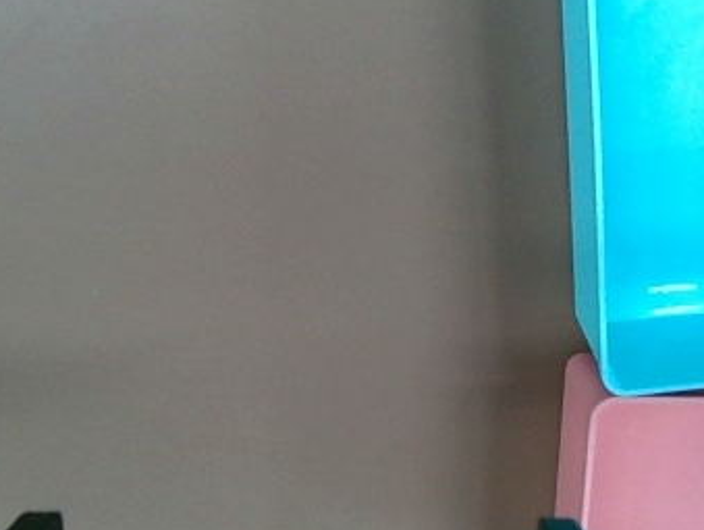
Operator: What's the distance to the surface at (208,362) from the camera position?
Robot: 21 inches
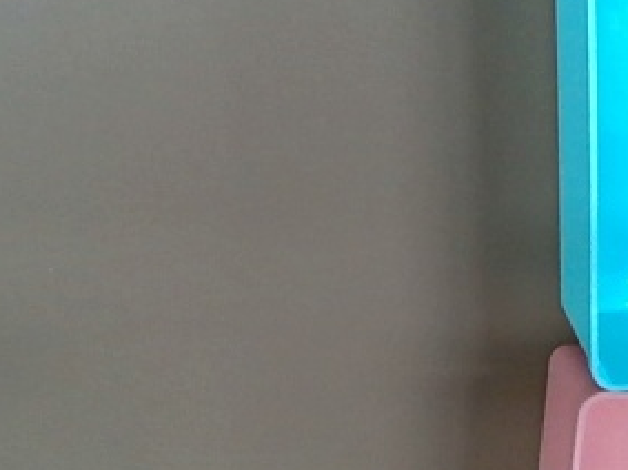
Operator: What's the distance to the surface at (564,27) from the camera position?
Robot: 18 inches
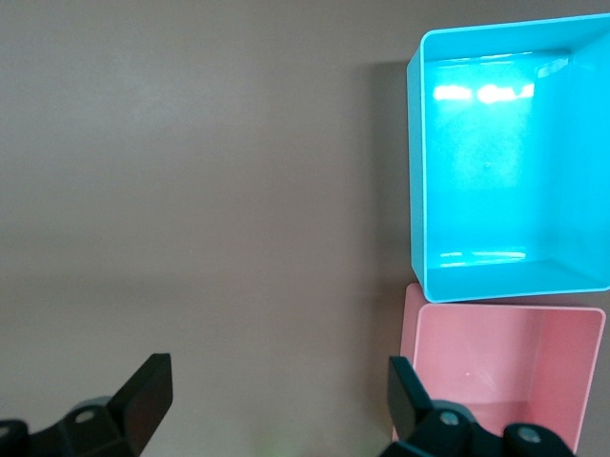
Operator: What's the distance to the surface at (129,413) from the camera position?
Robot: 5 inches
